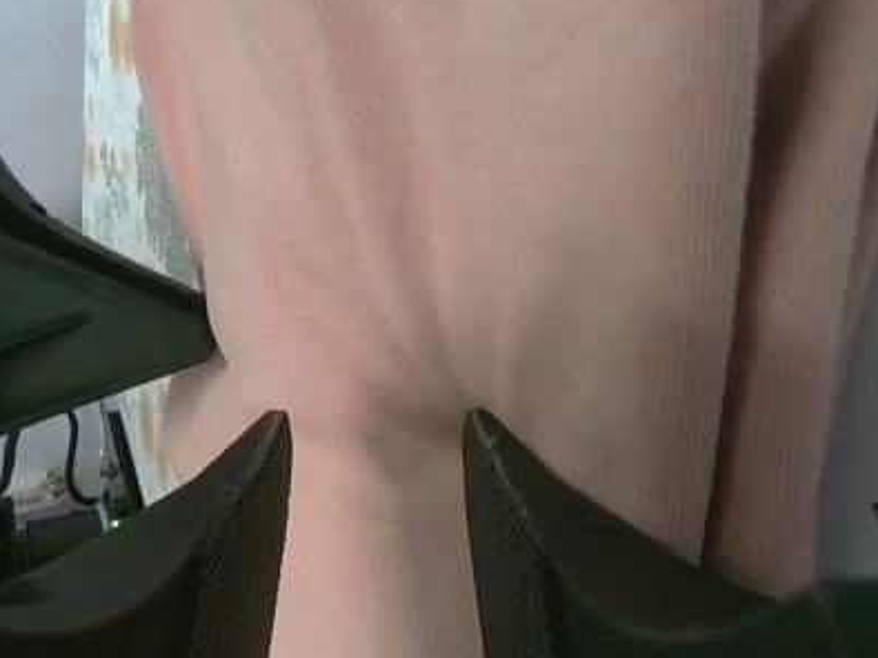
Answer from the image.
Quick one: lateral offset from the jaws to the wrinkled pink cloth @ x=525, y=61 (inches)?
0.8in to the right or so.
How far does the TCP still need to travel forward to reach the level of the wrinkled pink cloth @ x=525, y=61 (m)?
0.023m more.
